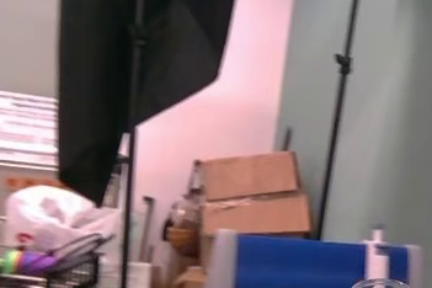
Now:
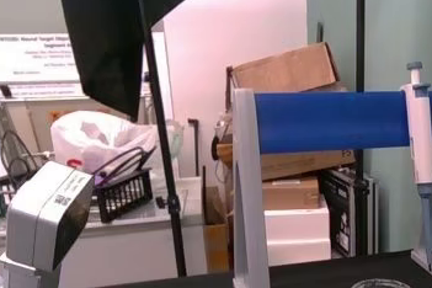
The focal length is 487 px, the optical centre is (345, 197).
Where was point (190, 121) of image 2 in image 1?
[145, 198]
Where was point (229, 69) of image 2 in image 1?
[197, 162]
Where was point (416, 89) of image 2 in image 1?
[377, 247]
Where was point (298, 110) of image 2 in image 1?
[272, 253]
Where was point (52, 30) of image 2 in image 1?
[25, 91]
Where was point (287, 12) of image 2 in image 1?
[259, 112]
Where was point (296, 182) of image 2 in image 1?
hidden
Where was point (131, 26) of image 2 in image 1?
[117, 123]
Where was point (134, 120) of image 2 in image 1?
[98, 205]
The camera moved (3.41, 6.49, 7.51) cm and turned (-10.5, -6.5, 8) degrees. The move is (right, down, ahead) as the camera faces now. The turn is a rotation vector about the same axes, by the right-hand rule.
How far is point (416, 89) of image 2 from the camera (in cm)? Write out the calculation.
In image 1: (377, 247)
Lens distortion: small
Corrected for the turn = (377, 247) rotated by (10.5, 6.5, -8) degrees = (434, 149)
Disparity in y = 149 - 89 = 60 px
Pixels from centre = 149 - 197 = -48 px
Depth = (focal length * move down - pixels from centre * move ahead) / disparity = (487 * 6.49 - (-48) * 7.51) / 60 = (3160.63 - (-360.48)) / 60 = 3521.11 / 60 = 58.7 cm
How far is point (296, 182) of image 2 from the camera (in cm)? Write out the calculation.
In image 1: hidden, so can't triangulate
Estimated depth ≈ 182.3 cm
